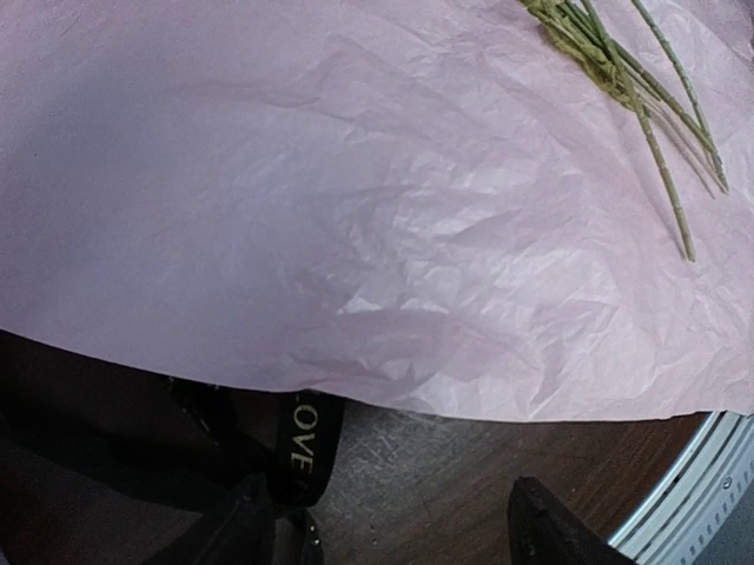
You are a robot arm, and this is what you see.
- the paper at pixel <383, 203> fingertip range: 0.100 meters
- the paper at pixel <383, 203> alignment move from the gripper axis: left: 0.003 meters and up: 0.058 meters
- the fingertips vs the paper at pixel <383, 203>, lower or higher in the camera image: lower
